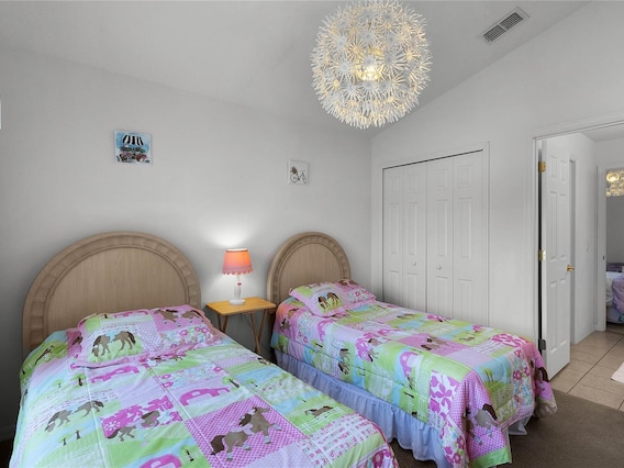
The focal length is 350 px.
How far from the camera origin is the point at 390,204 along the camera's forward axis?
4.08 meters

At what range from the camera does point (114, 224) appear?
2.61 m

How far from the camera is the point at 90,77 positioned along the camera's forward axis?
8.29 ft

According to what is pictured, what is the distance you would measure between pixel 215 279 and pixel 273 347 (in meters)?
0.84

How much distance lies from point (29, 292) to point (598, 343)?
542cm

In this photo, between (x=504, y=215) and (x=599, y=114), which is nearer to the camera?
(x=599, y=114)

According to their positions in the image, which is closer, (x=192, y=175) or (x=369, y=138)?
(x=192, y=175)

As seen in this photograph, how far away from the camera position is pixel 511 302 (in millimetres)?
3046

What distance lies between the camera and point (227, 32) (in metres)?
2.42

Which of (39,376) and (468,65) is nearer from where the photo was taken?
(39,376)

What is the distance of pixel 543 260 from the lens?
116 inches

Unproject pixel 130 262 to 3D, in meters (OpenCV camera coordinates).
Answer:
(-1.34, 0.21, 2.59)

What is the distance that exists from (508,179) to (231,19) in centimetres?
258

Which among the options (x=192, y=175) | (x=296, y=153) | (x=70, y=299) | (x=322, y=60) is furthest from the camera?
(x=296, y=153)

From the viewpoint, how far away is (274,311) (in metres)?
3.40

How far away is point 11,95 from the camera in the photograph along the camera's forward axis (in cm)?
227

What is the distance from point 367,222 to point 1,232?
10.9ft

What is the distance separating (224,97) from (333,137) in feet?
4.26

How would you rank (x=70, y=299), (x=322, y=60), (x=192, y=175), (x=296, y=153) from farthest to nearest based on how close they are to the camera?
(x=296, y=153) > (x=192, y=175) > (x=70, y=299) > (x=322, y=60)

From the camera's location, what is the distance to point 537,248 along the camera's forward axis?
293 centimetres

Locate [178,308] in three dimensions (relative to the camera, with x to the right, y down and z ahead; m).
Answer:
(-0.95, 0.53, 2.51)

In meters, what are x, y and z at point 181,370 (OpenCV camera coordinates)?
(-0.70, 0.74, 1.90)

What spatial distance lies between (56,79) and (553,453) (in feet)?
13.2
